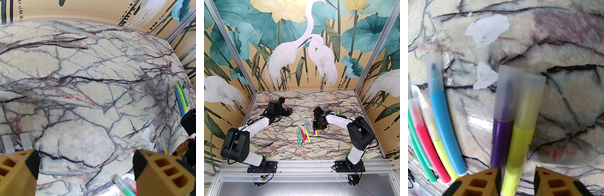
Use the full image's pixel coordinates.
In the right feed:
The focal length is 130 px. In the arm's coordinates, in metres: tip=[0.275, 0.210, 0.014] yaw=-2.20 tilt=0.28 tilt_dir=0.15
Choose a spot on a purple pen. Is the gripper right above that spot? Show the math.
Purple pen: at (501, 141)
Where the gripper would land: (521, 163)
Gap right in the image ≈ -0.015 m
Gap up in the image ≈ 0.017 m
Image right, in the arm's axes = (cos(yaw), sin(yaw)) = (cos(-2.20), sin(-2.20)) = (-0.589, -0.808)
Image up, in the arm's axes = (-sin(yaw), cos(yaw)) = (0.808, -0.589)
Move = gap right * image right + gap up * image up = -0.015 * (-0.589, -0.808) + 0.017 * (0.808, -0.589) = (0.023, 0.002) m
Goal = tip + move = (0.275, 0.210) + (0.023, 0.002) = (0.298, 0.212) m
Length of the move = sqrt(0.023^2 + 0.002^2) = 0.023 m
Lined up (within 0.02 m)? 0.023 >= 0.02, so no
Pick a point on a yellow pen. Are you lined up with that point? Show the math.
Yellow pen: at (521, 145)
Where the gripper would land: (521, 163)
Gap right in the image ≈ 0.000 m
Gap up in the image ≈ 0.017 m
Image right, in the arm's axes = (cos(yaw), sin(yaw)) = (cos(-2.20), sin(-2.20)) = (-0.589, -0.808)
Image up, in the arm's axes = (-sin(yaw), cos(yaw)) = (0.808, -0.589)
Move = gap right * image right + gap up * image up = 0.000 * (-0.589, -0.808) + 0.017 * (0.808, -0.589) = (0.014, -0.010) m
Goal = tip + move = (0.275, 0.210) + (0.014, -0.010) = (0.289, 0.200) m
Length of the move = sqrt(0.014^2 + (-0.010)^2) = 0.017 m
Lined up (within 0.02 m)? 0.017 < 0.02, so yes
